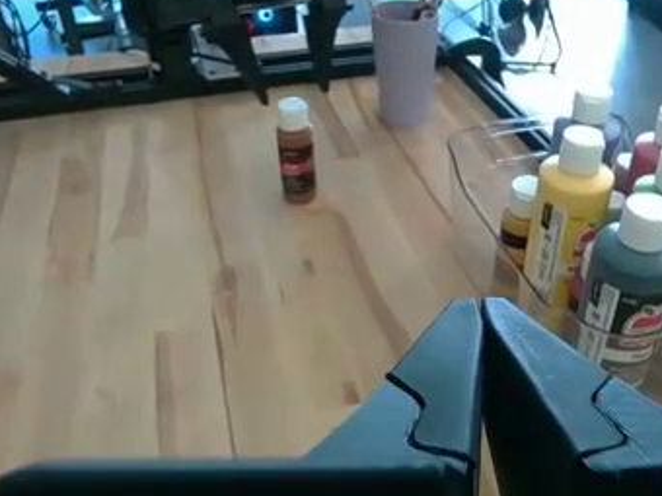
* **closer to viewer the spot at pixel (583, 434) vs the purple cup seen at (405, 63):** The spot at pixel (583, 434)
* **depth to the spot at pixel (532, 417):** 75 mm
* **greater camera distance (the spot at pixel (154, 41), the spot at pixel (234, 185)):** The spot at pixel (154, 41)
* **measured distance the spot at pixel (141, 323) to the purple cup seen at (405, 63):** 387 mm
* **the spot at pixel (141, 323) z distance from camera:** 513 mm
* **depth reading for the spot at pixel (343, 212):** 610 mm
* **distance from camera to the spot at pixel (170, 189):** 661 mm
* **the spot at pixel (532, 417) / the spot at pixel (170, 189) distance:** 619 mm
